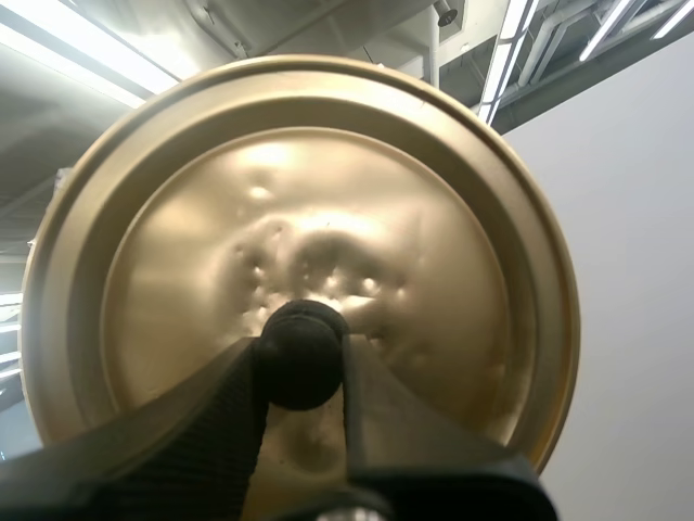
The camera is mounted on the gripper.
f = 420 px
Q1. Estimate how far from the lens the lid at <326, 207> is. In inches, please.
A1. 5.6

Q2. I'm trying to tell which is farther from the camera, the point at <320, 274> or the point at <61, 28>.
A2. point at <61, 28>

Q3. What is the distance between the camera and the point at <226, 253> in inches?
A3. 5.6

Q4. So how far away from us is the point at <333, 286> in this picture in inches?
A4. 5.6

